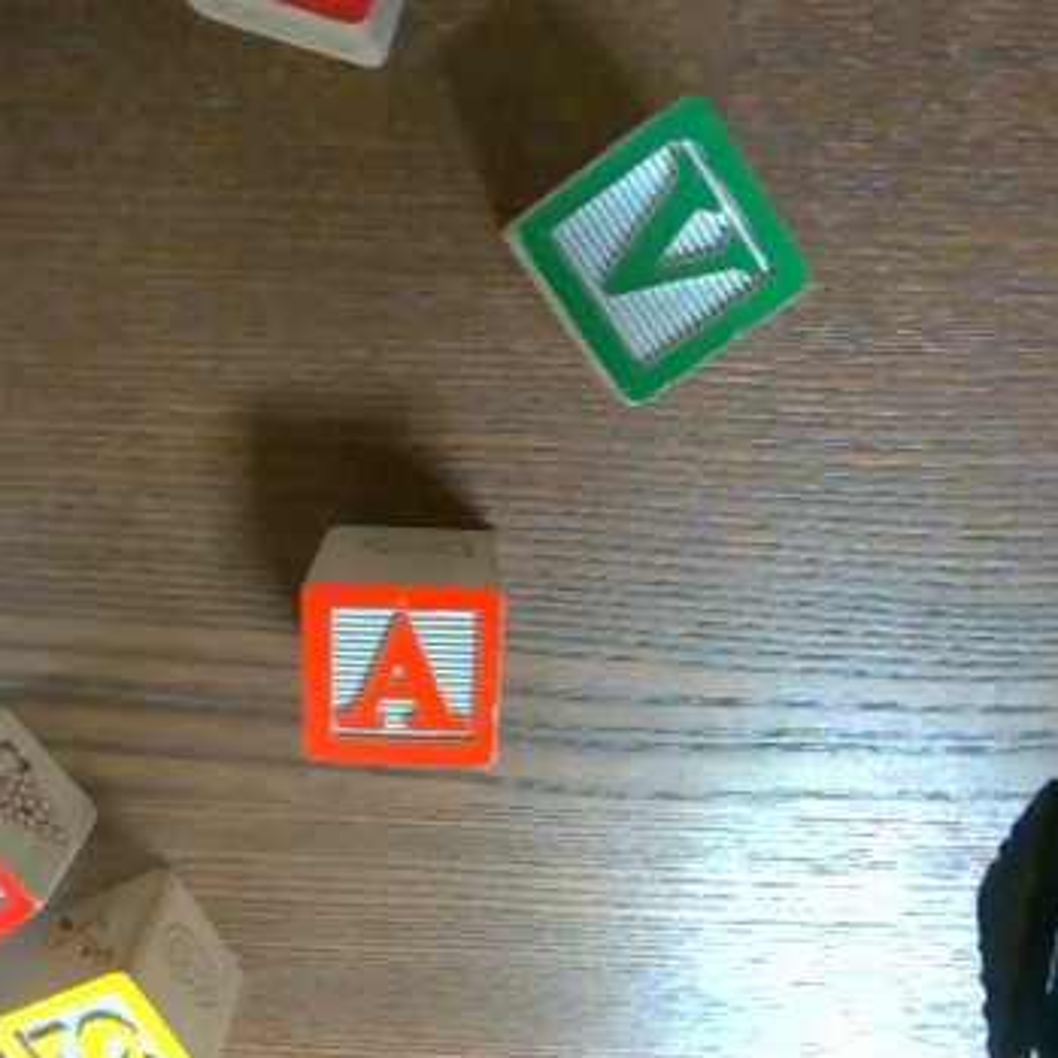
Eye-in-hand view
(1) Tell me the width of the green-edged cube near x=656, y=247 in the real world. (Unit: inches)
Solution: 1.2in
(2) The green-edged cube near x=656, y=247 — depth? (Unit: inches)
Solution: 5.2in
